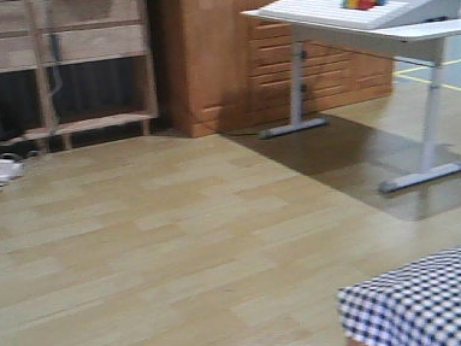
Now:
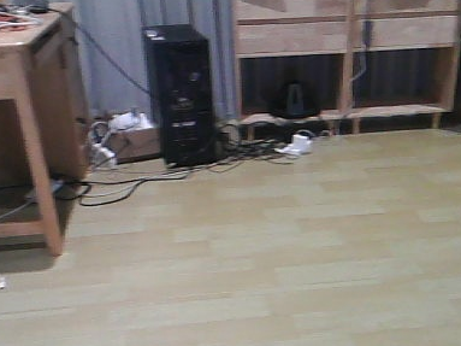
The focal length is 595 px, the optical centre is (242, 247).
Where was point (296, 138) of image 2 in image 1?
[0, 163]
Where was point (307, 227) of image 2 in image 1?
[22, 259]
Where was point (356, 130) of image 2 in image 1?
[68, 146]
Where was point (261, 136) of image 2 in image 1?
out of view
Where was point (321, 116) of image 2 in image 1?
[27, 136]
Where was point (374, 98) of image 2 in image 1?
[83, 111]
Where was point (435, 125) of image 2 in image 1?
[145, 132]
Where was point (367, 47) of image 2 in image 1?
[58, 61]
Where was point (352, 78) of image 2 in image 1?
[50, 94]
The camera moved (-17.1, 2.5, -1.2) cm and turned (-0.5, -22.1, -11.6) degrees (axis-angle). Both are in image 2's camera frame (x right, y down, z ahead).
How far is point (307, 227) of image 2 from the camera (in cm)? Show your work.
Match in image 1: (22, 259)
Lens distortion: small
Without the rotation = (22, 259) rotated by (0.5, 22.1, 11.6) degrees = (262, 234)
Parallax in x = 262 − 307 = -45 px
Pixels from centre = 262 − 242 = 20 px
Depth = (focal length × move right − pixels from centre × move ahead) / parallax = (595 × (-17.1) − 20 × (-1.2)) / (-45) = (-10174.5 − (-24)) / (-45) = -10150.5 / (-45) = 225.6 cm
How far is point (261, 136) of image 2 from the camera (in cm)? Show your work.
Match in image 1: out of view, so can't triangulate
Depth ≈ 330.4 cm
